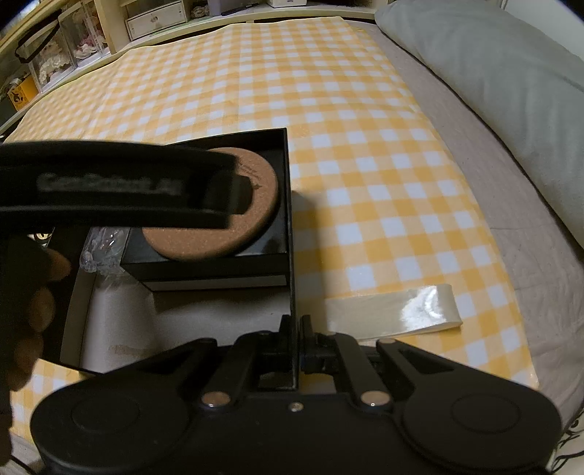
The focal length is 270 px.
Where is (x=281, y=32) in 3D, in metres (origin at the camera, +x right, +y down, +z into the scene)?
(-0.032, -0.436, 0.409)

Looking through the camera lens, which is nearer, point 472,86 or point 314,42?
point 472,86

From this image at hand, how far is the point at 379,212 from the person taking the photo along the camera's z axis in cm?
22.2

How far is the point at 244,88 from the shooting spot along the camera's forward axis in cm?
31.8

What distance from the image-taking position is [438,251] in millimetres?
202

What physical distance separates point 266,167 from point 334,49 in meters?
0.37

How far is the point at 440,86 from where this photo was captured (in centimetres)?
33.7

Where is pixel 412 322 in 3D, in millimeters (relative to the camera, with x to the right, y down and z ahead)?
(78, 47, 169)

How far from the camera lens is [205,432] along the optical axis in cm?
4.3

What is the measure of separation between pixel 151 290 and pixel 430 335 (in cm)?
20.9

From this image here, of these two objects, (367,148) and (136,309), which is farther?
(367,148)

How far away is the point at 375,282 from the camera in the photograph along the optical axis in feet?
0.63

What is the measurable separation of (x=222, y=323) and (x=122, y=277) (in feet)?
0.34

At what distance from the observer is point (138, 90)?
35.1 cm

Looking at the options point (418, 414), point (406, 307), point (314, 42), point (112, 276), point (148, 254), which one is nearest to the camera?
point (418, 414)

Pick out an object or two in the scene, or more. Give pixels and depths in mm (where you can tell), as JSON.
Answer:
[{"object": "black box wall", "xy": [287, 254]}, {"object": "shiny cream tape strip", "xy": [394, 314], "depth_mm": 175}, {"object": "inner box", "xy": [204, 263], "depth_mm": 153}]

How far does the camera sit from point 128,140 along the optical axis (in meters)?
0.29

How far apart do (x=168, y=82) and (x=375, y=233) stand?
41.1 centimetres
